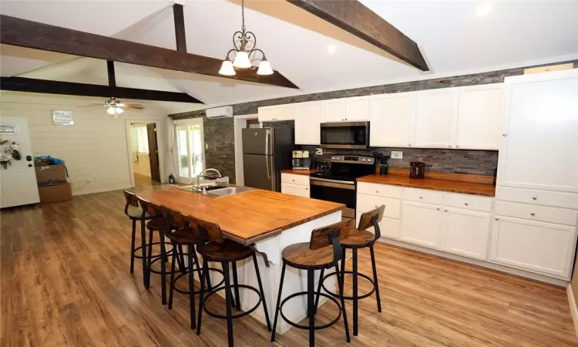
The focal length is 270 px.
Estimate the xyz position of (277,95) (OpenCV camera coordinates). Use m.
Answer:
(-0.24, -1.56, 5.40)

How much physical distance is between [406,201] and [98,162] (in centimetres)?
811

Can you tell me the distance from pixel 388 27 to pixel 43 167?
25.9 ft

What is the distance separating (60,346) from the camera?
6.57 feet

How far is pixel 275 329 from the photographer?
2021 millimetres

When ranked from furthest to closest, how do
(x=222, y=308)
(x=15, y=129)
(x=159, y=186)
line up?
(x=159, y=186)
(x=15, y=129)
(x=222, y=308)

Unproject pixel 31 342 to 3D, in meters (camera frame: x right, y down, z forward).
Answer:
(-1.96, 1.28, 2.05)

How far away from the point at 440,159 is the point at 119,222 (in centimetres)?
536

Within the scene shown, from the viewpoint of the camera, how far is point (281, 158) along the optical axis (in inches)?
193

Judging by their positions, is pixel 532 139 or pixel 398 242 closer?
pixel 532 139

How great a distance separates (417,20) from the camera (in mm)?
2672

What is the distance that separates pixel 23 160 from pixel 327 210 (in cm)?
728

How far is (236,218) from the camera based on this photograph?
6.86 feet

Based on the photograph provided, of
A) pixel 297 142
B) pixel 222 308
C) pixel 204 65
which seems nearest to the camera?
pixel 222 308

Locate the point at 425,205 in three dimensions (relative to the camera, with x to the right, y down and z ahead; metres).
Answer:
(1.63, 0.38, 3.23)

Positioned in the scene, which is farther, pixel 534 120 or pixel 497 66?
pixel 497 66

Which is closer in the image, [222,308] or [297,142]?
[222,308]

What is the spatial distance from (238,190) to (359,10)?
217 cm

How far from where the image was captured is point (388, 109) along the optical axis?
3688 mm

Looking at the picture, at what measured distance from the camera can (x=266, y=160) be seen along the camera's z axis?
4844mm

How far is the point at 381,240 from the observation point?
378cm

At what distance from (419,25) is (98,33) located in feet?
12.2

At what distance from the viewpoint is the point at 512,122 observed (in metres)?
2.62
